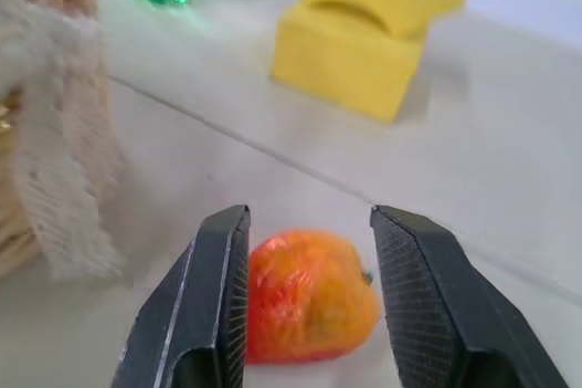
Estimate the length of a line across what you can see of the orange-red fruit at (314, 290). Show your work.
Actual size ~ 4.8 cm
Edge pixels: (314, 229), (314, 360)
Size in the image = 360 - 229 = 131 px
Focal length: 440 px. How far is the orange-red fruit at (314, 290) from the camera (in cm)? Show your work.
Depth = focal length * actual size / size in the image = 440 * 4.8 / 131 = 16.1 cm
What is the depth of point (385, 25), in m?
0.298
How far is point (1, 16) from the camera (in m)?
0.107
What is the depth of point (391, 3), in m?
0.290
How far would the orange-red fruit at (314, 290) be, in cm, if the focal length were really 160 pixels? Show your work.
Depth = focal length * actual size / size in the image = 160 * 4.8 / 131 = 5.9 cm
